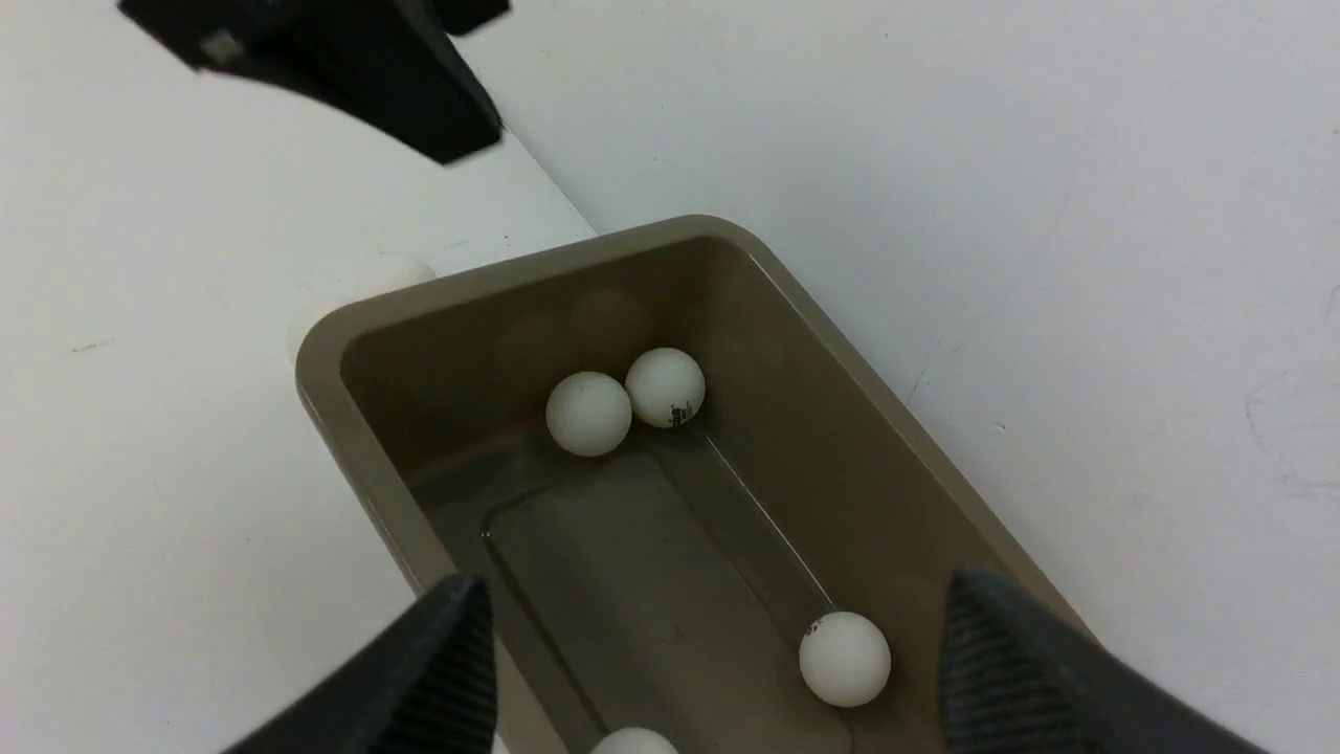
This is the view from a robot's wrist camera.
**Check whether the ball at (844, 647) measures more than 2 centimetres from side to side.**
Yes.

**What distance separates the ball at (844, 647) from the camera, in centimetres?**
~41.0 centimetres.

